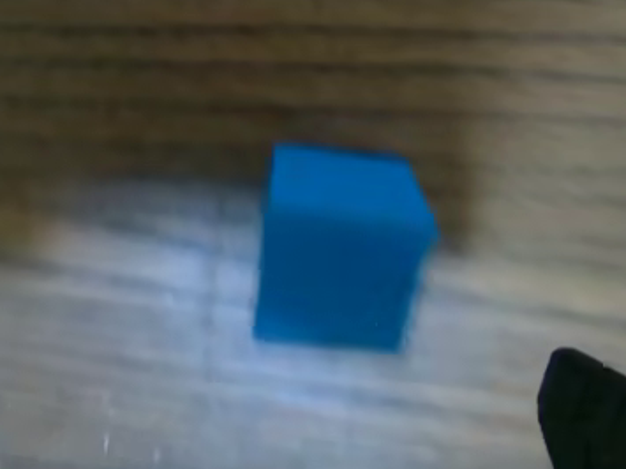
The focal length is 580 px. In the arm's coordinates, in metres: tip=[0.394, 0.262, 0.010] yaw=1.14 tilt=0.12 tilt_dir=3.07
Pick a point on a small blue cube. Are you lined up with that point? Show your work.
Small blue cube: pixel (337, 249)
Going straight down, the gripper lands at: (270, 295)
Error right in the picture ~ 0.011 m
Error up in the picture ~ 0.025 m
Picture right, in the arm's axes = (cos(yaw), sin(yaw)) = (cos(1.14), sin(1.14)) = (0.418, 0.909)
Picture up, in the arm's axes = (-sin(yaw), cos(yaw)) = (-0.909, 0.418)
Move = error right * picture right + error up * picture up = 0.011 * (0.418, 0.909) + 0.025 * (-0.909, 0.418) = (-0.018, 0.020) m
Target = tip + move = (0.394, 0.262) + (-0.018, 0.020) = (0.376, 0.282) m
Distance to move = sqrt((-0.018)**2 + 0.020**2) = 0.027 m
Lined up (within 0.02 m)? 0.027 >= 0.02, so no
